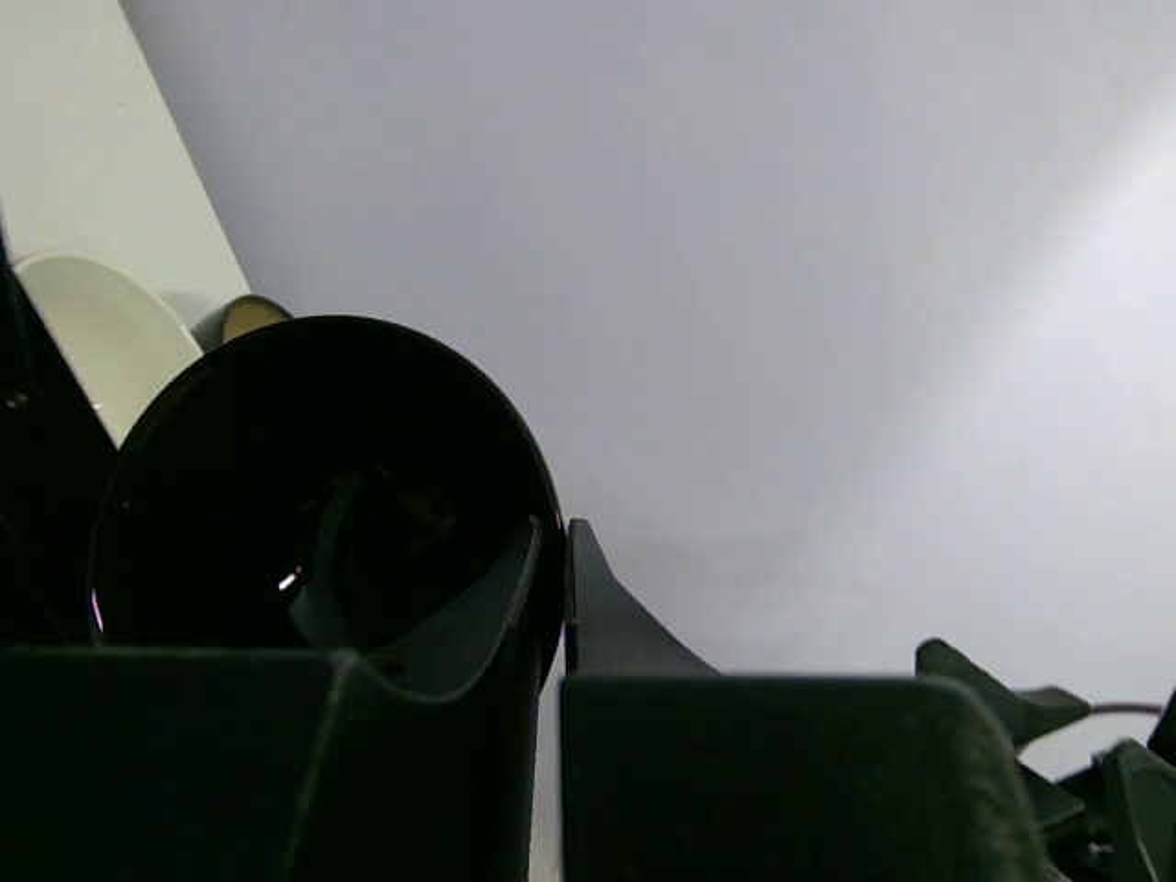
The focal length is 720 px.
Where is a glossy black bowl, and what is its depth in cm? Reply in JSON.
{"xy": [333, 451], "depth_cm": 19.4}
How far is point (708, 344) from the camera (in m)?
0.577
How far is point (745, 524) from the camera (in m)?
0.611
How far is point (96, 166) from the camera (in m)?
0.411
